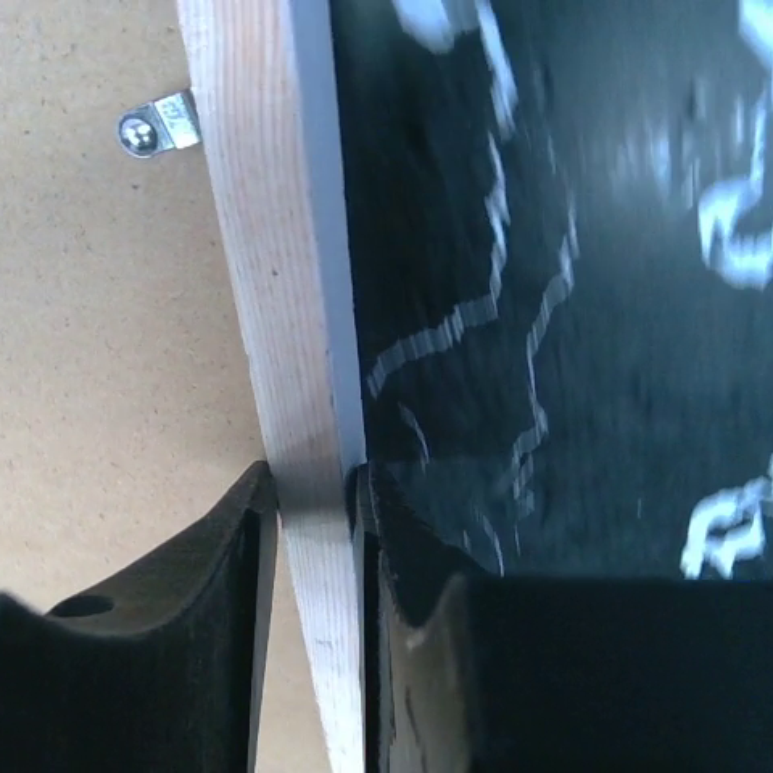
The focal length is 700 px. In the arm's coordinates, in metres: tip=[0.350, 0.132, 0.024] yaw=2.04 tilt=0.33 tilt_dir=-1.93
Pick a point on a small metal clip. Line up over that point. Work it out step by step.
Small metal clip: pixel (158, 128)
Where the gripper would land: (315, 476)
Gap right in the picture ~ -0.025 m
Gap up in the picture ~ 0.070 m
Picture right, in the arm's axes = (cos(yaw), sin(yaw)) = (cos(2.04), sin(2.04)) = (-0.452, 0.892)
Picture up, in the arm's axes = (-sin(yaw), cos(yaw)) = (-0.892, -0.452)
Move = gap right * picture right + gap up * picture up = -0.025 * (-0.452, 0.892) + 0.070 * (-0.892, -0.452) = (-0.051, -0.054) m
Goal = tip + move = (0.350, 0.132) + (-0.051, -0.054) = (0.299, 0.078) m
Length of the move = sqrt((-0.051)**2 + (-0.054)**2) = 0.074 m
Lined up before moving (within 0.02 m)? 0.074 >= 0.02, so no
